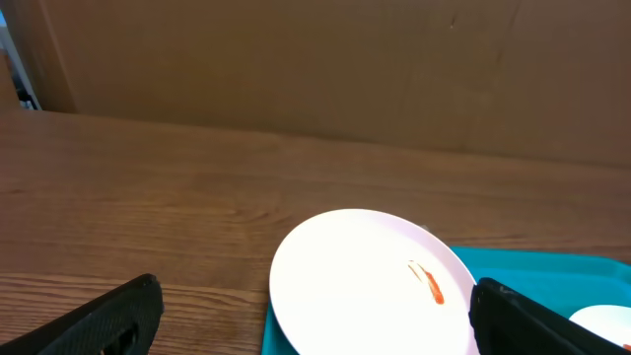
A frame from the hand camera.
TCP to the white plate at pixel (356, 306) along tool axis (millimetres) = 137
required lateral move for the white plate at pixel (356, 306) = right
